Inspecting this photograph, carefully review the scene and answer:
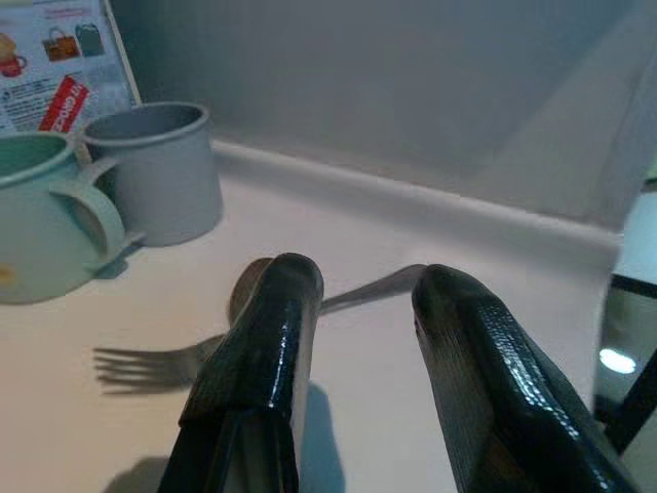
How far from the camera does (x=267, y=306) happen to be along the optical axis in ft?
0.24

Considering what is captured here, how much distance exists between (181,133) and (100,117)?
0.254 feet

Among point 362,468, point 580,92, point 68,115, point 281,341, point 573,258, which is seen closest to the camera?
point 281,341

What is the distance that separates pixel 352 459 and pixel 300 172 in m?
0.21

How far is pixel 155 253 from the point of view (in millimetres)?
289

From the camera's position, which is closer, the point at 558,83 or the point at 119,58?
the point at 558,83

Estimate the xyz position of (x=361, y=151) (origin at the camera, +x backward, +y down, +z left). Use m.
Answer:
(-0.294, -0.068, -0.020)

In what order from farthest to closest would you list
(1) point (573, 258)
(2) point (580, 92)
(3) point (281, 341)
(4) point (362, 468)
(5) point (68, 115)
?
(5) point (68, 115), (1) point (573, 258), (2) point (580, 92), (4) point (362, 468), (3) point (281, 341)

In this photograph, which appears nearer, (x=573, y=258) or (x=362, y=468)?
(x=362, y=468)

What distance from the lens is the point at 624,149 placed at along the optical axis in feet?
0.70

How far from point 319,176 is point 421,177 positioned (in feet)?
0.26

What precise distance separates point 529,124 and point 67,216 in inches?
10.52

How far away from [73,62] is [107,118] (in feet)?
0.14

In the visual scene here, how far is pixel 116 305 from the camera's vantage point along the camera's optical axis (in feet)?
0.81

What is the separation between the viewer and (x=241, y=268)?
10.68 inches

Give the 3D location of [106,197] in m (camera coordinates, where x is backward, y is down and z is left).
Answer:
(-0.231, -0.028, 0.128)

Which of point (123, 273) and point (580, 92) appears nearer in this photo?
point (580, 92)

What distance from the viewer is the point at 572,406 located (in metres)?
0.06

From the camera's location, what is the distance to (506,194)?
0.26m

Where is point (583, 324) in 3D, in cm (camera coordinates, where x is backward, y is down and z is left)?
(-22.9, 4.2, -13.9)

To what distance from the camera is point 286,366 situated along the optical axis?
6.3cm

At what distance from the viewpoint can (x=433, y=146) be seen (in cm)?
26.4

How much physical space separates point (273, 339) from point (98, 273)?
0.25 metres
